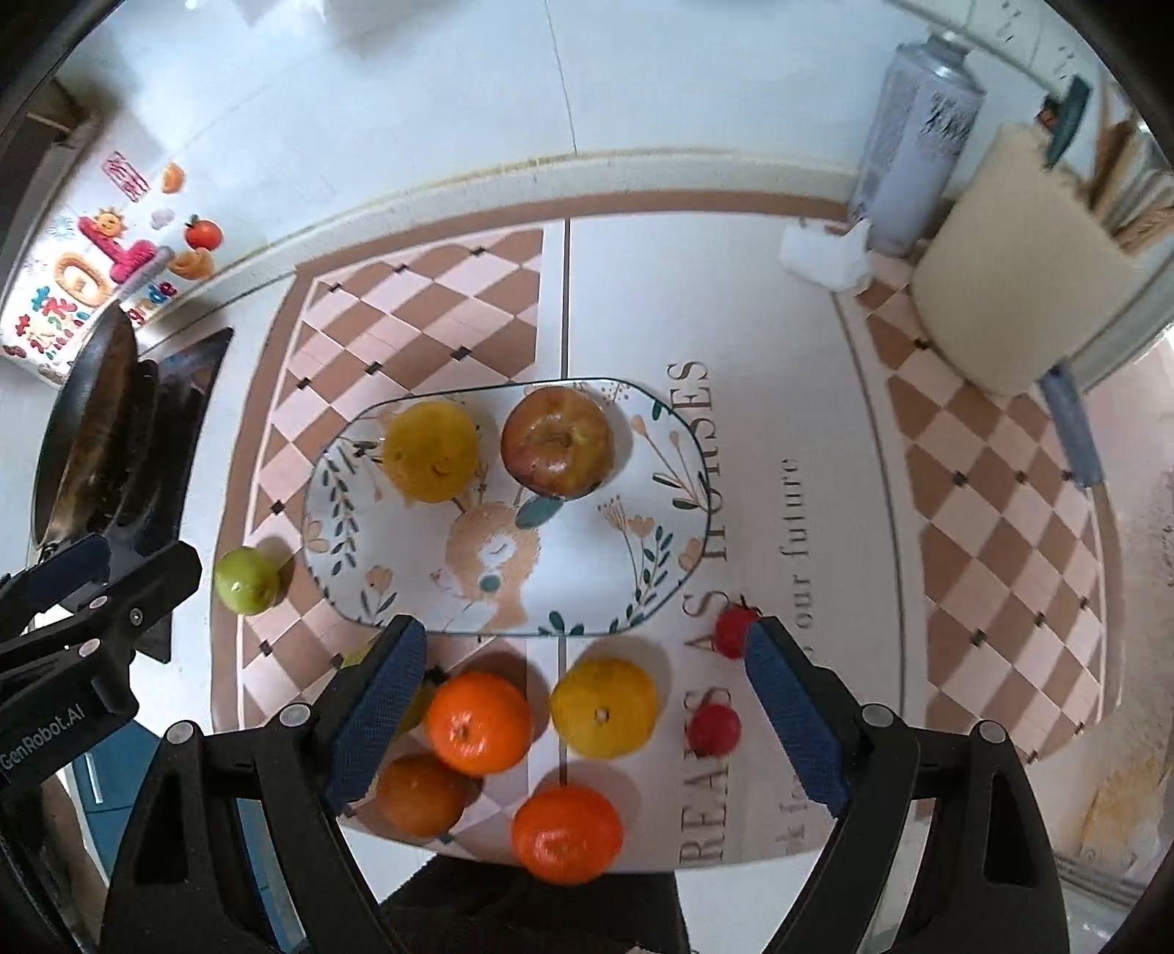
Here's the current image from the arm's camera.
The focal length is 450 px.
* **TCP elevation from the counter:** 15 cm
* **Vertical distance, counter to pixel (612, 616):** 2 cm
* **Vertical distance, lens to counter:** 28 cm
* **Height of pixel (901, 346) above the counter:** 0 cm
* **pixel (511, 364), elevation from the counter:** 0 cm
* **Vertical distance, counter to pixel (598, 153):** 4 cm
